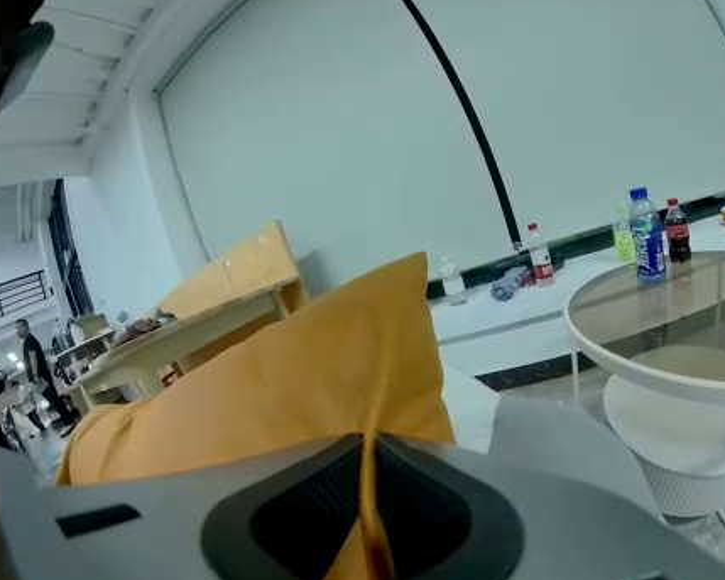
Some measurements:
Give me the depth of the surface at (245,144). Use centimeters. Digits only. 127.9
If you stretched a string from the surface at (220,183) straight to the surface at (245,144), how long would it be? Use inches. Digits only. 11.8
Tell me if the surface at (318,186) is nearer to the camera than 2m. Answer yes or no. Yes
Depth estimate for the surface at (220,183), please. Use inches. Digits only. 55.5
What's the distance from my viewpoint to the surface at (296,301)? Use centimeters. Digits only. 111.1
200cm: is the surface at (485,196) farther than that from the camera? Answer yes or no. No
